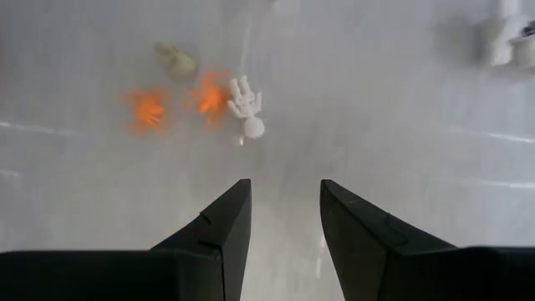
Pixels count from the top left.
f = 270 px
To check whether a tray fits between them, you run a ruler from the white skeleton toward the orange spider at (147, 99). Which way in the picture does it point, left or right? -> left
Would a hand coming straight in from the right edge of the frame pass the white skeleton's horizontal position before reaching the orange spider's? -> yes
